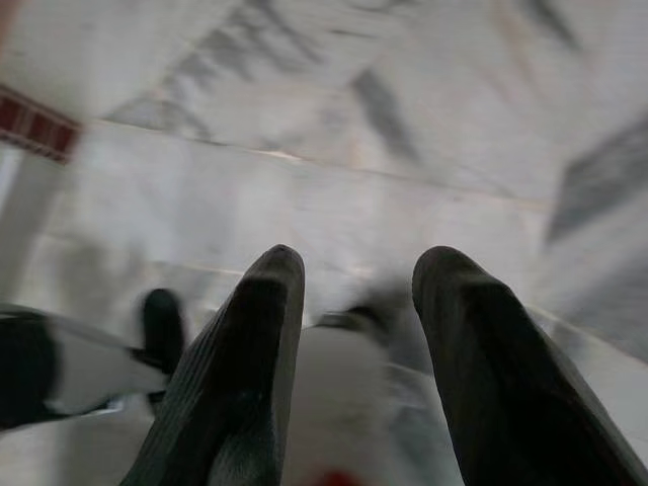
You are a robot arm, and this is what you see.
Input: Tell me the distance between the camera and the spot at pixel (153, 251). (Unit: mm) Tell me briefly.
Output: Roughly 672 mm from the viewpoint.
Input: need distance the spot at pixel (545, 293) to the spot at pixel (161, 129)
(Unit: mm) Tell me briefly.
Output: approx 670 mm
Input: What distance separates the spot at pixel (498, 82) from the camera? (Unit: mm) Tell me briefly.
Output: It's 624 mm away.
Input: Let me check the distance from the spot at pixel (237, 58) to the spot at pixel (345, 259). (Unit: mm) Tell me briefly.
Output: Around 383 mm, point to point.
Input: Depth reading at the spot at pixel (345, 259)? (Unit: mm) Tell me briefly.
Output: It's roughly 631 mm from the lens.
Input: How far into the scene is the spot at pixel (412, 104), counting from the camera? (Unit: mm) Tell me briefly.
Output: About 636 mm.
